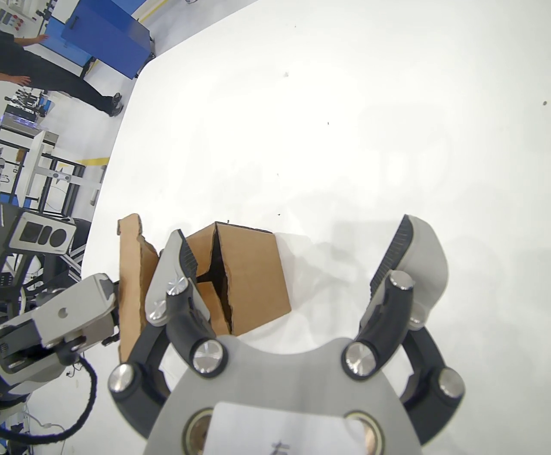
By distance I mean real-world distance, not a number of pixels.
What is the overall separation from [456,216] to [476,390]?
0.114 metres

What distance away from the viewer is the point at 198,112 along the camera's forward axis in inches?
14.07

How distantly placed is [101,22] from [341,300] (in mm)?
3716

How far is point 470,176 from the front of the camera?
0.151 meters

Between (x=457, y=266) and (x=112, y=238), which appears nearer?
(x=457, y=266)

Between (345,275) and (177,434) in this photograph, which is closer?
(177,434)

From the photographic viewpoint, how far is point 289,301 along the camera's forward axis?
19.6 centimetres

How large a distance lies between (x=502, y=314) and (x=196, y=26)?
9.885ft

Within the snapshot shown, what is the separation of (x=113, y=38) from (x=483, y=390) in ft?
12.611

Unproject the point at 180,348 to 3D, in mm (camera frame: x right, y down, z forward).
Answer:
(-32, 40, 61)

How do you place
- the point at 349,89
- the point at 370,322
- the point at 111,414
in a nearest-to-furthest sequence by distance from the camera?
the point at 370,322 < the point at 349,89 < the point at 111,414

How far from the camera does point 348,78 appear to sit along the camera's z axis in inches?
9.02

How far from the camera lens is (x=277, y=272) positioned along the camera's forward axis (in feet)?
0.647

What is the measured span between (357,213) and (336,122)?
10.4cm

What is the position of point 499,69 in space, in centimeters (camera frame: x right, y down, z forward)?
(17.4, -12.2, 15.9)

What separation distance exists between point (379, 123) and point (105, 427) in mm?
595

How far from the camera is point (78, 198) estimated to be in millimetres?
2863

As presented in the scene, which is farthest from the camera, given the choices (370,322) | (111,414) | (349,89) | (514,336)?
(111,414)

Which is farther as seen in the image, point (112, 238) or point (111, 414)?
point (112, 238)

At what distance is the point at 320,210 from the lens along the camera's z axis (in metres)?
0.203

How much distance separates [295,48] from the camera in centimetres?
28.2

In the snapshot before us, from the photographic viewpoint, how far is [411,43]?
20.5 cm

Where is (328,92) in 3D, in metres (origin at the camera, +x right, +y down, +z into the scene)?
(0.049, -0.144, 0.238)
